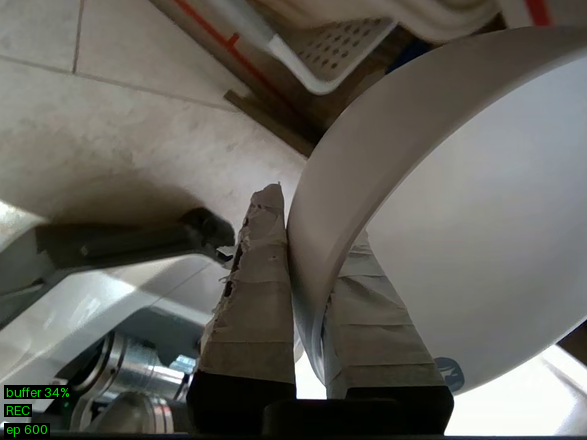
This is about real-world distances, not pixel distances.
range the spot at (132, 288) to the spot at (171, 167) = 26.7 centimetres
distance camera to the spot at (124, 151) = 61.3 centimetres
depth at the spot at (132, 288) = 45.7 centimetres
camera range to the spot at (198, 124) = 64.7 centimetres
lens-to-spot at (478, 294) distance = 15.2 centimetres
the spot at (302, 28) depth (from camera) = 47.0 centimetres
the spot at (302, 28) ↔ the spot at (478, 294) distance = 40.8 centimetres
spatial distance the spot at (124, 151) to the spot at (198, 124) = 12.4 centimetres
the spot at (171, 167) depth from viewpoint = 66.4 centimetres
